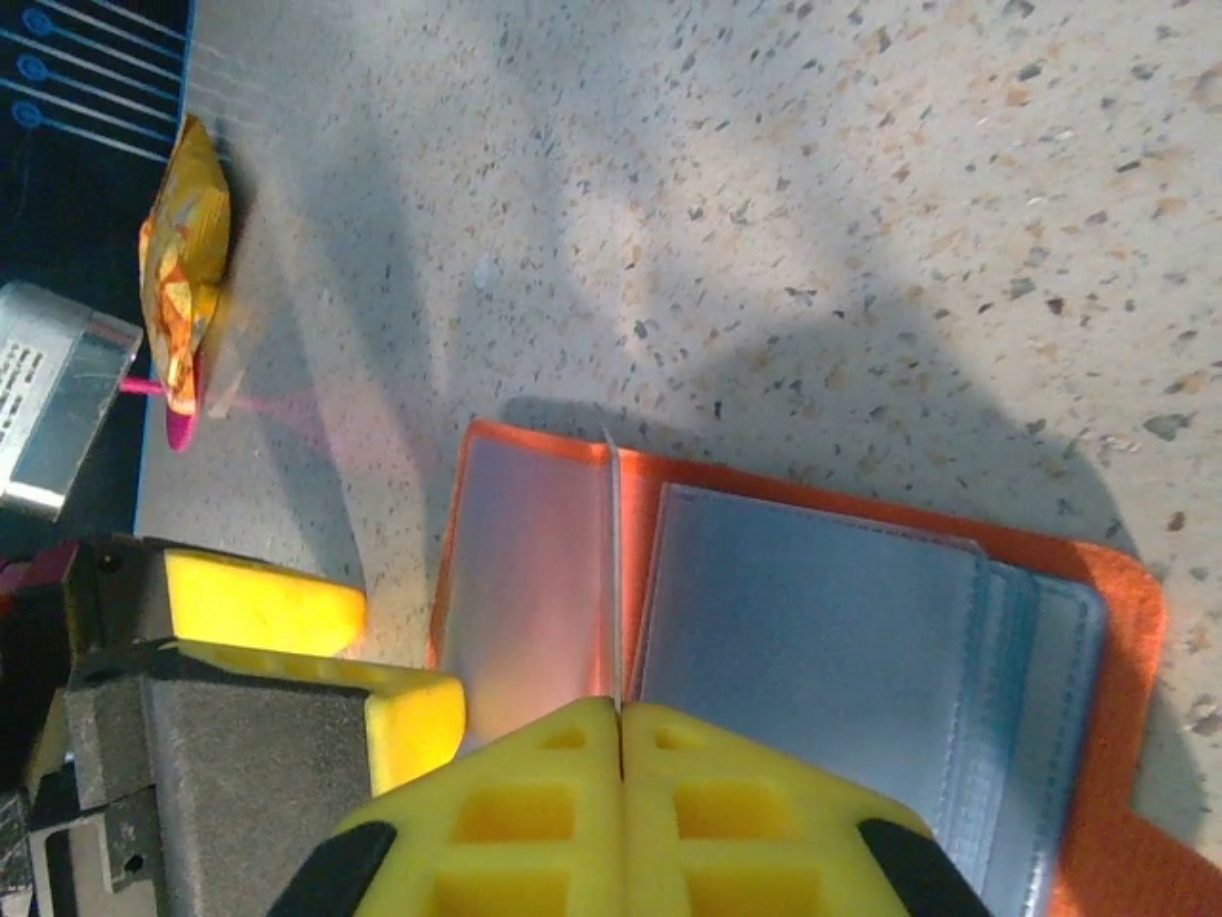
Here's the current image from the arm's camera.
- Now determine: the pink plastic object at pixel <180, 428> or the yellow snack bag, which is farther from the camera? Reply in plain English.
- The farther one is the pink plastic object.
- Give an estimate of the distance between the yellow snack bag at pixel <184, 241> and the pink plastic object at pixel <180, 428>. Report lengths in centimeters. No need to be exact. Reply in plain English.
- approx 12 cm
